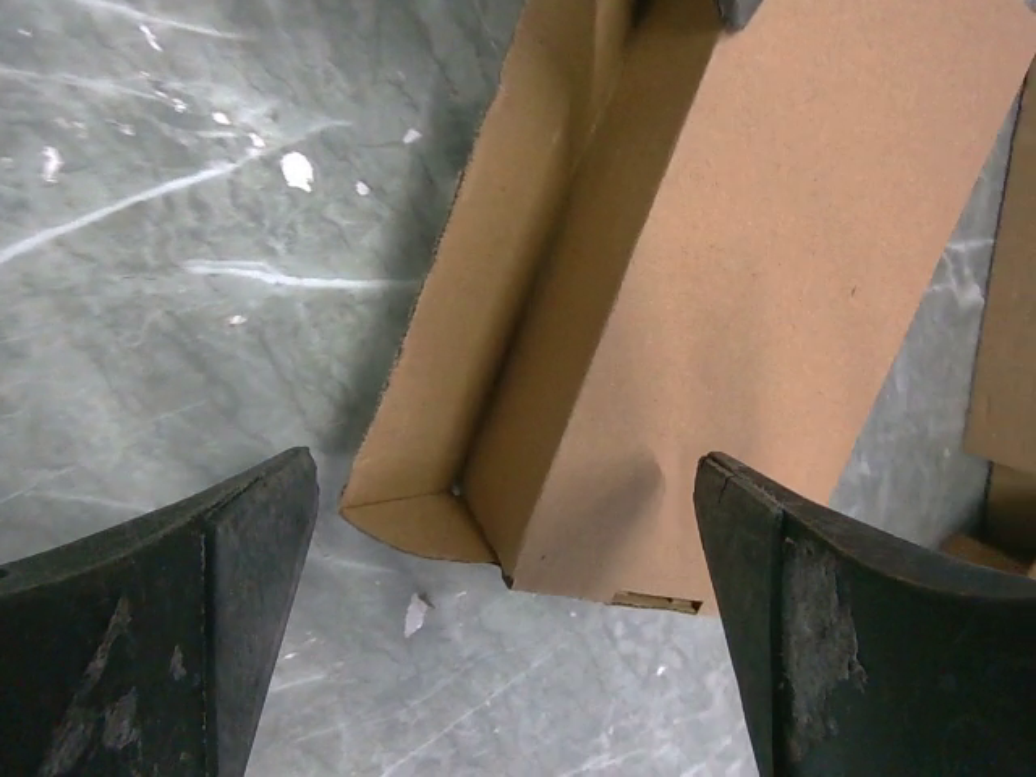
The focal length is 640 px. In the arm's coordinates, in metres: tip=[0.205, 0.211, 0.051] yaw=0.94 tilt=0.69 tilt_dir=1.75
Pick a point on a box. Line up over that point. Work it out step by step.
Box: pixel (703, 219)
Spot straight below the gripper: (460, 404)
Offset right in the image ~ 0.044 m
Offset up in the image ~ 0.052 m
Image right, in the arm's axes = (cos(yaw), sin(yaw)) = (cos(0.94), sin(0.94)) = (0.590, 0.808)
Image up, in the arm's axes = (-sin(yaw), cos(yaw)) = (-0.808, 0.590)
Move = offset right * image right + offset up * image up = 0.044 * (0.590, 0.808) + 0.052 * (-0.808, 0.590) = (-0.016, 0.066) m
New position = tip + move = (0.205, 0.211) + (-0.016, 0.066) = (0.189, 0.277) m
Distance to move = sqrt((-0.016)**2 + 0.066**2) = 0.068 m
Lined up already (within 0.02 m)? 0.068 >= 0.02, so no
